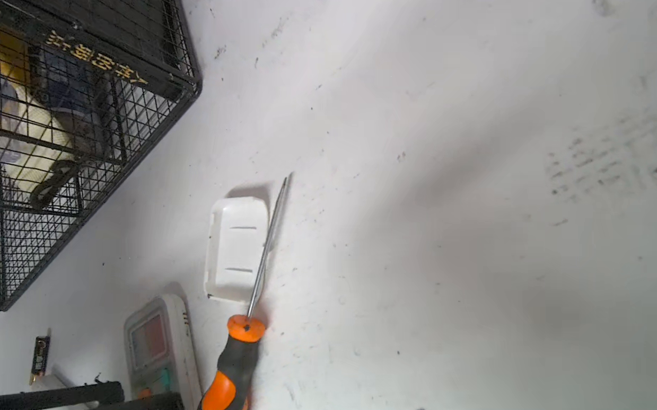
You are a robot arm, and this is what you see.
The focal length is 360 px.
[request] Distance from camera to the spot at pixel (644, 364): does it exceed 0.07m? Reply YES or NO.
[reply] YES
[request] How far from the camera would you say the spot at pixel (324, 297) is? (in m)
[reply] ~0.171m
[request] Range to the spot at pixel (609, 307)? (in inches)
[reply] ~4.4in
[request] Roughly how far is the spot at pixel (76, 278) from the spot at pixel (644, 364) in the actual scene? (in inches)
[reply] ~15.6in
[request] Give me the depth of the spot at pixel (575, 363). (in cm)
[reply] ~11.5cm
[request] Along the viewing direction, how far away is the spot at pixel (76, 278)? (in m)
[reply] ~0.325m
